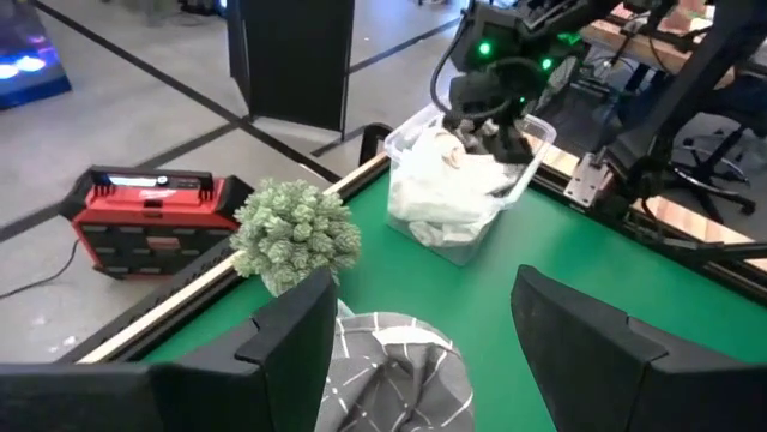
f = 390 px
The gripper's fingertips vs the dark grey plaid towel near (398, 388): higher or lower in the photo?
The gripper's fingertips are higher in the photo.

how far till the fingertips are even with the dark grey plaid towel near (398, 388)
Estimated 11.6 centimeters.

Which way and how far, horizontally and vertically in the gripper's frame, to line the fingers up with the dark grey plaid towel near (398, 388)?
It's 0.3 centimeters left and 14.6 centimeters down.

